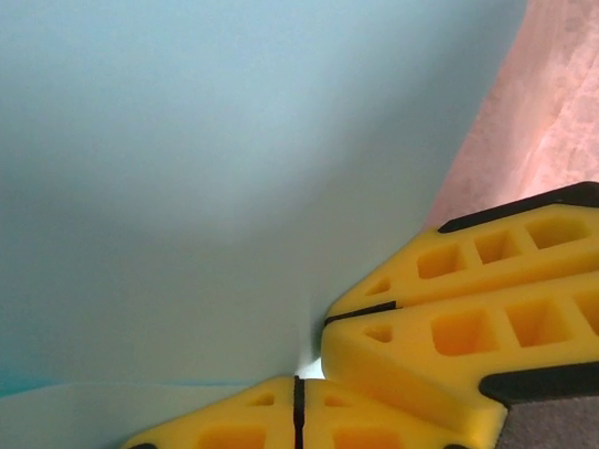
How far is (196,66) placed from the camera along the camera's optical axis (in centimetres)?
6.0

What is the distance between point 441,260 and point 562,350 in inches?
1.47

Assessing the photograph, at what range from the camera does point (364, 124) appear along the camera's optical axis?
0.293 ft

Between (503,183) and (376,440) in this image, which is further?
(503,183)

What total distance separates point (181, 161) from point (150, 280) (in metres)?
0.018

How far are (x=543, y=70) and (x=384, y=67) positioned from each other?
102 mm

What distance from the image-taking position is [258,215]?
7.4 cm

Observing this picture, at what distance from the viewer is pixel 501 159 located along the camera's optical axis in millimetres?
150

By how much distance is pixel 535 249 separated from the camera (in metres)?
0.087

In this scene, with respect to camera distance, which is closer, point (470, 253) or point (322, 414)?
point (322, 414)

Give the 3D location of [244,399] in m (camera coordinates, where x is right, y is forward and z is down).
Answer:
(-0.010, 0.077, 0.032)

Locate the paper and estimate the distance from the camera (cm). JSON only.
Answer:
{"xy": [205, 160], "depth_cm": 6.4}

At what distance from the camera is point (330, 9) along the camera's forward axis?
7.5cm

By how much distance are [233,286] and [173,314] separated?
12 mm

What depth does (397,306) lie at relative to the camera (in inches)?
3.49

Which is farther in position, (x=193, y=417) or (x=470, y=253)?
(x=470, y=253)

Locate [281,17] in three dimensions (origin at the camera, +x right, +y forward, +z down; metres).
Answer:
(-0.003, 0.068, -0.032)

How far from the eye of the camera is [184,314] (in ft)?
0.223
